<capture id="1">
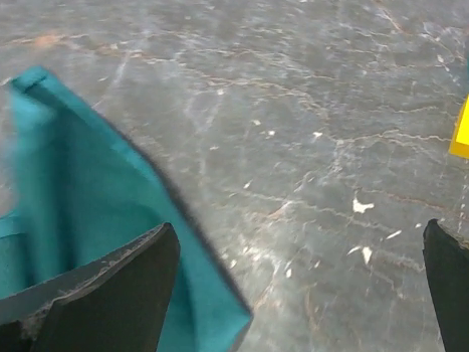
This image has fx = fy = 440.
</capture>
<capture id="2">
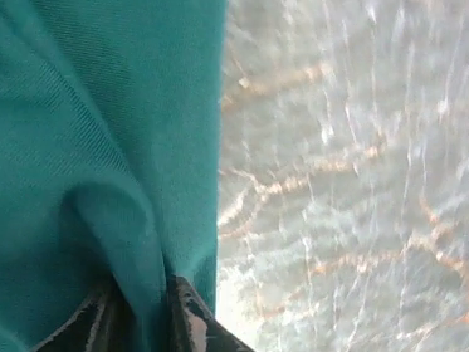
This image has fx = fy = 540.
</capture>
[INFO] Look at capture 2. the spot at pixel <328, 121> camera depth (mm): 201
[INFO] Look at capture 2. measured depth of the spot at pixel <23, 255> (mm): 144
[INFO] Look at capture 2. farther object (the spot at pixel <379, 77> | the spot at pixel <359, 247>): spot at pixel <359, 247>
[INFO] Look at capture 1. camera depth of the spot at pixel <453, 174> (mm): 210
